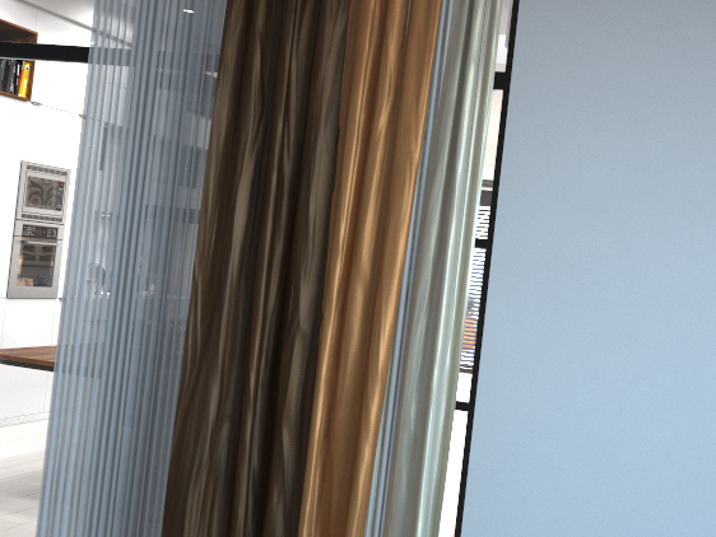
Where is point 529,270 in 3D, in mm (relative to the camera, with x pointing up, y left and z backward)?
(-6, -495, -3232)

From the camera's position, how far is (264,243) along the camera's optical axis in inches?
131

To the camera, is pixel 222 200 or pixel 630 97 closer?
pixel 630 97

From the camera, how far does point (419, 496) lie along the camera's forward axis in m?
3.17

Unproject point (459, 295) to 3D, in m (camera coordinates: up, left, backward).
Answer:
(-0.08, -0.29, -3.24)

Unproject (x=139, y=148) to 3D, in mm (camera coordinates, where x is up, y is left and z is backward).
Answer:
(380, 687, -3641)

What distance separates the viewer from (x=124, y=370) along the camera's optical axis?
142 inches

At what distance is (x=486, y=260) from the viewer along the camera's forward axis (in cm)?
349

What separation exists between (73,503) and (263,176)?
122cm

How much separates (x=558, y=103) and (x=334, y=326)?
921 millimetres

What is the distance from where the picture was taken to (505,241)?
3.26 metres

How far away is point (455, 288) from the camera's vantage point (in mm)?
3243

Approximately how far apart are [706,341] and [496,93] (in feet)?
3.36

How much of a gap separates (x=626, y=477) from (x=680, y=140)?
96 cm

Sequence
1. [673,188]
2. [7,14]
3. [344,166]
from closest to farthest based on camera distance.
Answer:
1. [673,188]
2. [344,166]
3. [7,14]

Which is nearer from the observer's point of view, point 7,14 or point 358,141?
point 358,141

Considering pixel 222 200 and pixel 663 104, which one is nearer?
pixel 663 104

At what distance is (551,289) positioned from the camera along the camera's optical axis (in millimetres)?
3208

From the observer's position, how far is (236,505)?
131 inches

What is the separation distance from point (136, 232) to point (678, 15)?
1775 mm

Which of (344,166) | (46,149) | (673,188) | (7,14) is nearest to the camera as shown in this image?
(673,188)

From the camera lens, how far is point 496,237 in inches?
129

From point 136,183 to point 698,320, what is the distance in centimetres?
179
